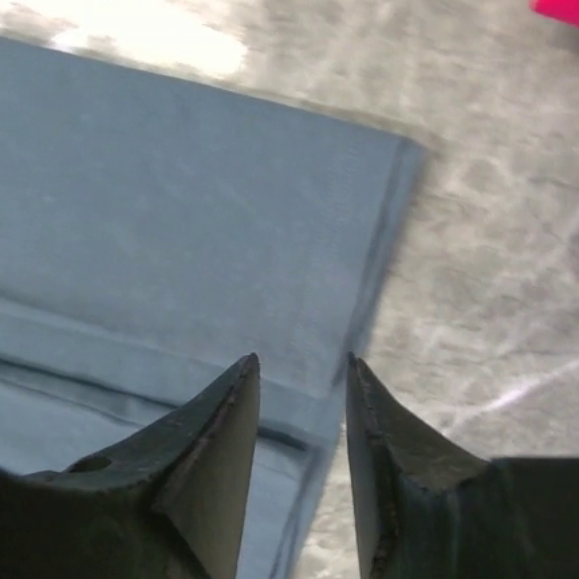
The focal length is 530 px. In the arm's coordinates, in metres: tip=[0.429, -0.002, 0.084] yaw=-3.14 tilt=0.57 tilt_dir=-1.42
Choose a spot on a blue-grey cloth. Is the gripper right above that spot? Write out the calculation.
Blue-grey cloth: pixel (103, 232)
Going straight down, the gripper lands at: (324, 295)
Offset right in the picture ≈ -0.091 m
Offset up in the picture ≈ 0.025 m
Picture right, in the arm's axes = (cos(yaw), sin(yaw)) = (cos(-3.14), sin(-3.14)) = (-1.000, -0.002)
Picture up, in the arm's axes = (-sin(yaw), cos(yaw)) = (0.002, -1.000)
Move = offset right × picture right + offset up × picture up = -0.091 × (-1.000, -0.002) + 0.025 × (0.002, -1.000) = (0.091, -0.025) m
Goal = tip + move = (0.429, -0.002) + (0.091, -0.025) = (0.520, -0.027) m
Distance to move = √(0.091² + (-0.025)²) = 0.094 m
Lined up (within 0.02 m)? 0.094 ≥ 0.02, so no
